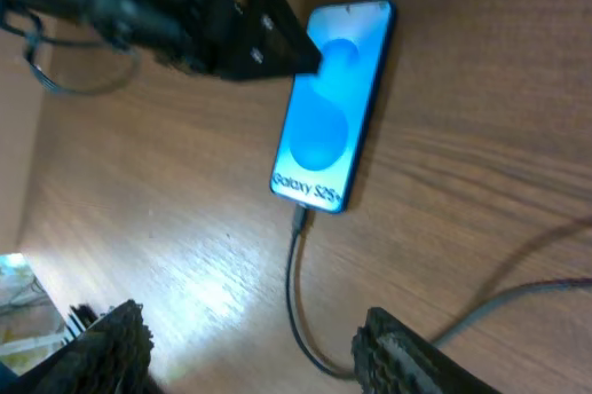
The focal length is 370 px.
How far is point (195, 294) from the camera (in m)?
0.394
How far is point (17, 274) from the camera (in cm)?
229.2
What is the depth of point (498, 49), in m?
0.223
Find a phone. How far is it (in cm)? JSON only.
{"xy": [348, 28], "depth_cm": 28.4}
